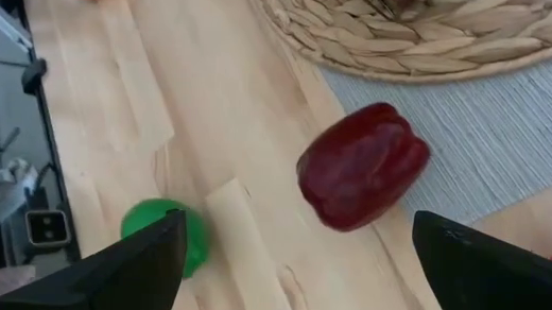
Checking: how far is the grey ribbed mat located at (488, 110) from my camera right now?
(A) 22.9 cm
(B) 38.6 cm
(A)
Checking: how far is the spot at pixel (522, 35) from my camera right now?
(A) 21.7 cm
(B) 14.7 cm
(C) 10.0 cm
(A)
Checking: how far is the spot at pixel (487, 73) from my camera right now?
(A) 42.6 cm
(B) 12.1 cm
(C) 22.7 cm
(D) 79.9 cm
(C)
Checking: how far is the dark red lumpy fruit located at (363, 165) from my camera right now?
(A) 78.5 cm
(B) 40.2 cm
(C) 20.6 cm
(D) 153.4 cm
(C)
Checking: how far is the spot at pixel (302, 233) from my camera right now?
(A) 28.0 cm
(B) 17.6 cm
(A)
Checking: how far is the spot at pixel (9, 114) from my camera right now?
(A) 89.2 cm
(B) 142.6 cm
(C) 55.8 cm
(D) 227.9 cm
(D)
